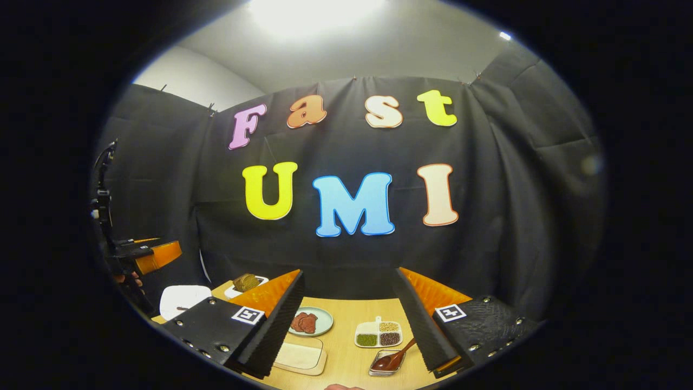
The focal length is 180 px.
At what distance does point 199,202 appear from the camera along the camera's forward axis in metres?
0.77

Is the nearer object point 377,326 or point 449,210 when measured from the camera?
point 377,326

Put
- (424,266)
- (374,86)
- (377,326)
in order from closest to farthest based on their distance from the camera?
(377,326) → (424,266) → (374,86)

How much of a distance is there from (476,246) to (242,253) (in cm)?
112.1

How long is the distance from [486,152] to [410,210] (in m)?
0.53

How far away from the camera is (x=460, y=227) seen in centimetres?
65.2

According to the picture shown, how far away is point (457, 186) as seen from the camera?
67.6 centimetres

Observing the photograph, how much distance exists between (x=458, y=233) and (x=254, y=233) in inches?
37.42

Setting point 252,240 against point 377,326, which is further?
point 252,240

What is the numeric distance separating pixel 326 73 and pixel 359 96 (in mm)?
1638

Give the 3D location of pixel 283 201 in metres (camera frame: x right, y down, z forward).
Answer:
(-0.286, 0.018, 0.741)

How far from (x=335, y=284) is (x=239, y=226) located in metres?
0.57

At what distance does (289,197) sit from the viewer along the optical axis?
740 mm

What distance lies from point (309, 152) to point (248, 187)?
0.36 meters

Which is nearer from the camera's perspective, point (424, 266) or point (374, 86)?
point (424, 266)

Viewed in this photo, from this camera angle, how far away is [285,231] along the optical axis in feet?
2.40

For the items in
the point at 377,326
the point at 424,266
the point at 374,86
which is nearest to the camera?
the point at 377,326

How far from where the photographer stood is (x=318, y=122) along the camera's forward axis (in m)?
0.78

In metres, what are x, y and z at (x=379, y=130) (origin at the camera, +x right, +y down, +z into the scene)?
(0.146, -0.361, 0.753)

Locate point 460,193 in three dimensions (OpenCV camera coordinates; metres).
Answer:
(0.505, -0.023, 0.669)

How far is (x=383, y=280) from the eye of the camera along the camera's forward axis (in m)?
0.67

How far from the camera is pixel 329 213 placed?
2.377ft

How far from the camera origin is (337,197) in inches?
28.71
